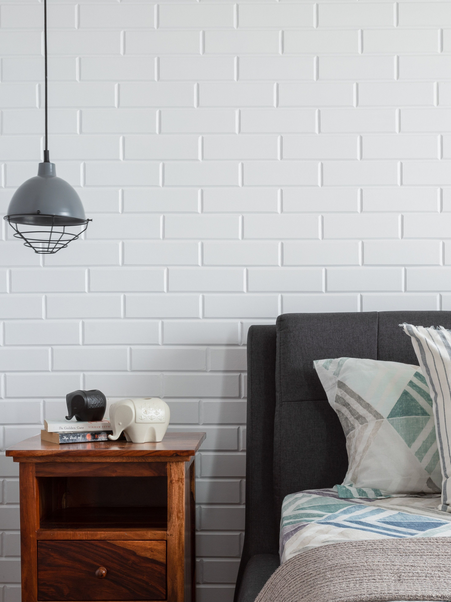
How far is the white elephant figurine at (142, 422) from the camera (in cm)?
162.0
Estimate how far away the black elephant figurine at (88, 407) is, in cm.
165.5
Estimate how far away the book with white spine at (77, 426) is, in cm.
162.8
